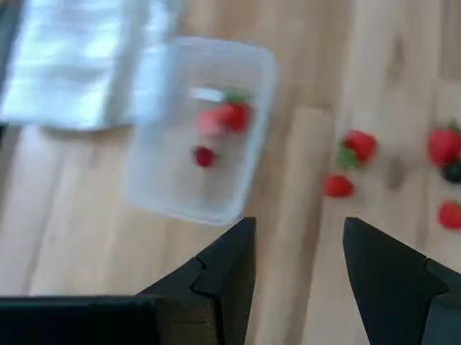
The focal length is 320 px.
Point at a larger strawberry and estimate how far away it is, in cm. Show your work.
Pixel: (445, 138)
Endpoints: (439, 129), (453, 161)
Apparent size = sqrt((453 - 439)**2 + (161 - 129)**2) = 35 px
Physical size ~ 3.2 cm
Depth = focal length * physical size / apparent size = 320 * 3.2 / 35 = 29.3 cm
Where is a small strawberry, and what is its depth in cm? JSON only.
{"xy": [456, 215], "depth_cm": 28.3}
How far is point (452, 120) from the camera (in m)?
0.311
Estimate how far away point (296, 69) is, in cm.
34.7
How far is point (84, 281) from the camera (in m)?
0.348
